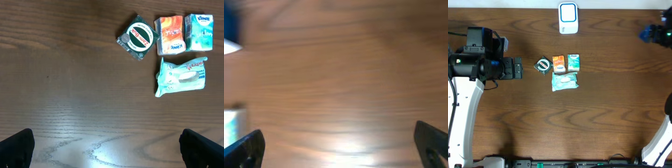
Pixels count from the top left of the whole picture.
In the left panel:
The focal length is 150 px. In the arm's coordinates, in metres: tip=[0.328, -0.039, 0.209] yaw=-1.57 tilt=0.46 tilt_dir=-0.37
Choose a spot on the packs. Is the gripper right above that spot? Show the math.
Packs: pixel (181, 76)
Where the gripper would land: (86, 97)
Error right in the image ≈ 0.186 m
Error up in the image ≈ 0.046 m
Image right, in the arm's axes = (cos(yaw), sin(yaw)) = (cos(-1.57), sin(-1.57)) = (0.001, -1.000)
Image up, in the arm's axes = (-sin(yaw), cos(yaw)) = (1.000, 0.001)
Move = error right * image right + error up * image up = 0.186 * (0.001, -1.000) + 0.046 * (1.000, 0.001) = (0.046, -0.186) m
Goal = tip + move = (0.328, -0.039) + (0.046, -0.186) = (0.374, -0.225) m
Distance to move = sqrt(0.046^2 + (-0.186)^2) = 0.192 m
Lined up (within 0.02 m)? 0.192 >= 0.02, so no
